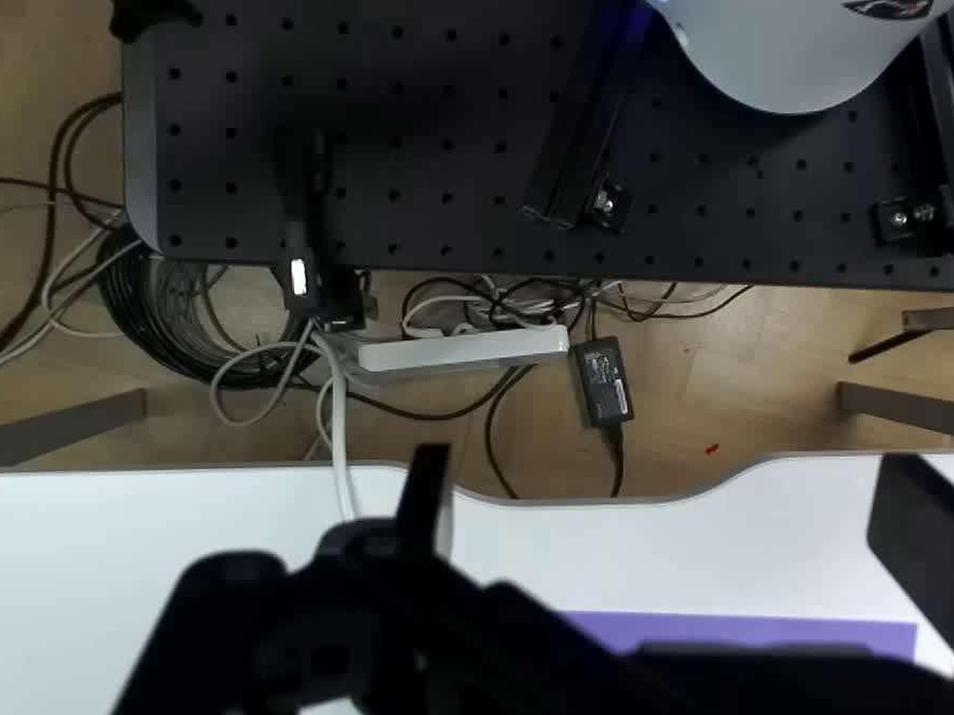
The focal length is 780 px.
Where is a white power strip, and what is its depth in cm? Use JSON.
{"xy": [532, 344], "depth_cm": 113.8}
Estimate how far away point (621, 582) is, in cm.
53.0
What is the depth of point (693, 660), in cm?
9.7
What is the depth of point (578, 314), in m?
1.19
